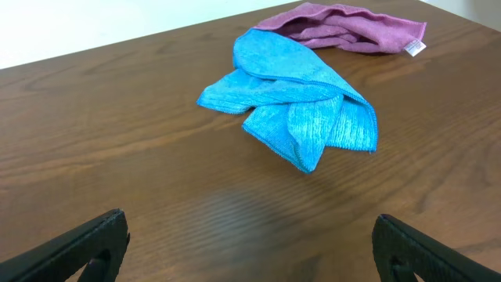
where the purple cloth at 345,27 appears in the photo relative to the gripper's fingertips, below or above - Above.
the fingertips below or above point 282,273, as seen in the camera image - Above.
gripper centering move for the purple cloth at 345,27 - 15.2 cm to the right / 6.7 cm up.
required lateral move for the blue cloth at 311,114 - Right.
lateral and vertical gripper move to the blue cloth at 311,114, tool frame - 7.1 cm to the right / 2.3 cm down.
